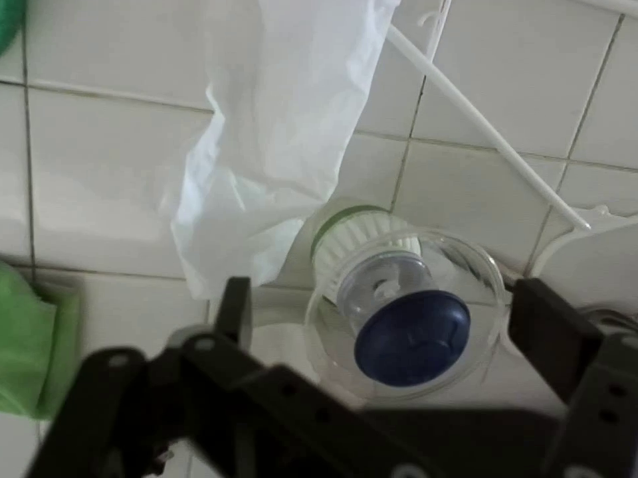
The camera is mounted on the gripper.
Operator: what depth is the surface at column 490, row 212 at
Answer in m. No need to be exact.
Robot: 0.34
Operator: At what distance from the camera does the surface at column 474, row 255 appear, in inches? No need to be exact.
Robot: 14
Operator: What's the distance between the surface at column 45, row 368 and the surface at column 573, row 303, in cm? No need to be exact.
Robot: 38
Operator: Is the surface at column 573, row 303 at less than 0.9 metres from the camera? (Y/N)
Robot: Y.
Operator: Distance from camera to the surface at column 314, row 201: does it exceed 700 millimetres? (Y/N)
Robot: N.
